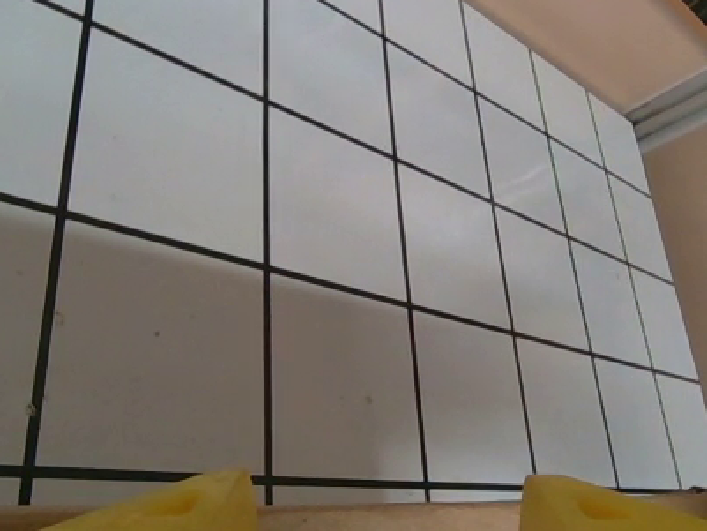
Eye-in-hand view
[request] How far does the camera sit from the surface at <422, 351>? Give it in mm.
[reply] About 400 millimeters.
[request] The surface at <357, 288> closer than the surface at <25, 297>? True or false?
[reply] False.
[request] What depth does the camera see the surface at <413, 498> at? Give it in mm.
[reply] About 356 millimeters.
